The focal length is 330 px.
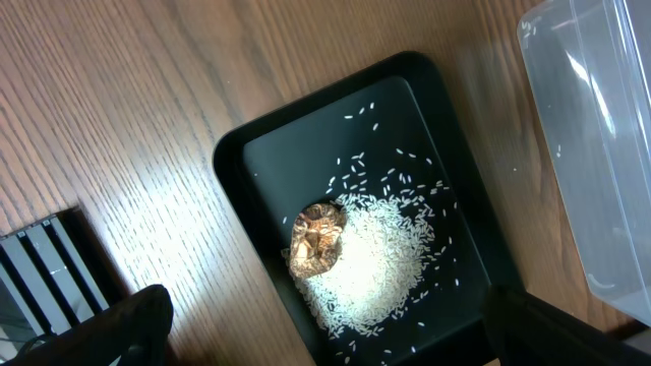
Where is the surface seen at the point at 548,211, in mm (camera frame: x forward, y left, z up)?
(322, -217, -28)

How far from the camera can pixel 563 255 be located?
1.078ft

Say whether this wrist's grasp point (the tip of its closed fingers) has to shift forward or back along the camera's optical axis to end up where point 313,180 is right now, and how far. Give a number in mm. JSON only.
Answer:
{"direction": "forward", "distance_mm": 195}

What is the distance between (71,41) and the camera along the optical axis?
26.0 centimetres

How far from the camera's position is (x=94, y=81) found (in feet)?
0.869

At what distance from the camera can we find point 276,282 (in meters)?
0.275

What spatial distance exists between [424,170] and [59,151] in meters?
0.310

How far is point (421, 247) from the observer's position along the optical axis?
30.8 cm

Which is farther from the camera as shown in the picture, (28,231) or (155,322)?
(28,231)

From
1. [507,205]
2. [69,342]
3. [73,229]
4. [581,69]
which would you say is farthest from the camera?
[507,205]

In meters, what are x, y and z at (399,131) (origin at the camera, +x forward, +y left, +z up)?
(0.293, -0.063, 0.046)

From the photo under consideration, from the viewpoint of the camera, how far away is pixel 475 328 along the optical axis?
31.8cm

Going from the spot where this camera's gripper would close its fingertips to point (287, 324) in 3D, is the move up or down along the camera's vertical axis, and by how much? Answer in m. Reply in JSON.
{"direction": "down", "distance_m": 0.097}

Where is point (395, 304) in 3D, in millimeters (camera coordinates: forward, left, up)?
(311, -64, -114)

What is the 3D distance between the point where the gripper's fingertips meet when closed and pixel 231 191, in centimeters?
19.1

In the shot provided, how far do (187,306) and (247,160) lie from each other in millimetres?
142

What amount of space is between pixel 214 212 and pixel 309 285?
4.20 inches

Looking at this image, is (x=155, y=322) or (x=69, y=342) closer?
(x=69, y=342)

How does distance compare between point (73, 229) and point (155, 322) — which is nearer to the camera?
point (155, 322)

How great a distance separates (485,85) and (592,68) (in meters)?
0.081

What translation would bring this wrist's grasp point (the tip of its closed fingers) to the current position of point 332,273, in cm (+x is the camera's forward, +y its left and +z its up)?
(20.5, -0.5, -4.8)

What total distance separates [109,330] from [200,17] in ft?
0.873

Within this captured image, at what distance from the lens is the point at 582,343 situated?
6.1 centimetres

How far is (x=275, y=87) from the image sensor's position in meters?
0.281

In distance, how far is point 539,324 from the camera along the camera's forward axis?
72 millimetres

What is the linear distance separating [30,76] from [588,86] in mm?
432

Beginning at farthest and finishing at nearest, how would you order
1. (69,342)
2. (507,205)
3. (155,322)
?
1. (507,205)
2. (155,322)
3. (69,342)
